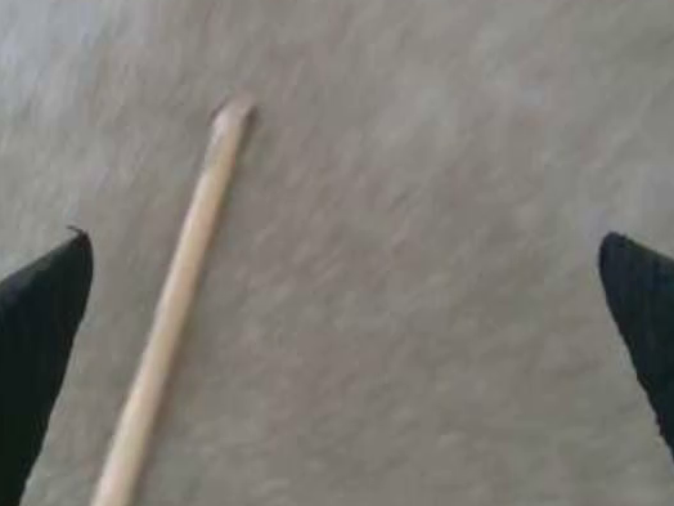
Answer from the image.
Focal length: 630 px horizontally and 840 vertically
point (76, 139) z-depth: 38 cm
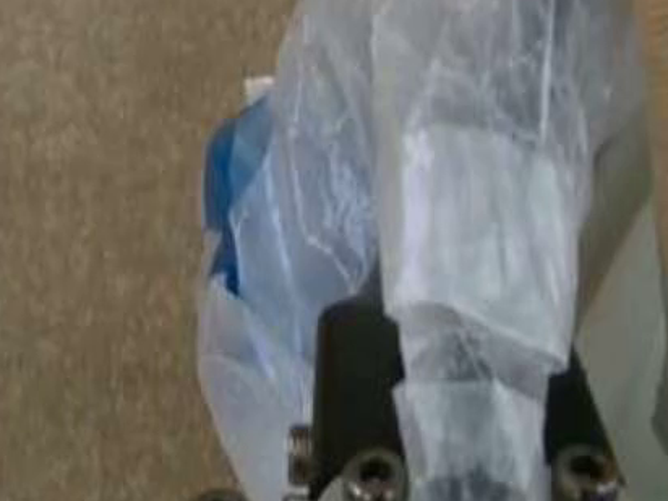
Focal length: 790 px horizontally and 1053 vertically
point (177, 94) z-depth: 42 cm
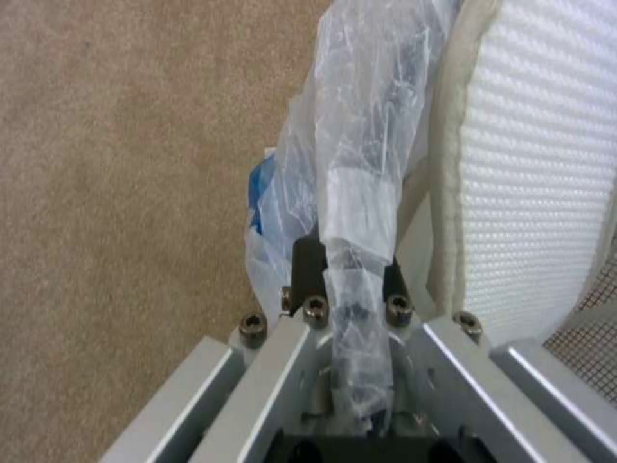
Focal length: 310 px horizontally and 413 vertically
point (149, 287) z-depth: 36 cm
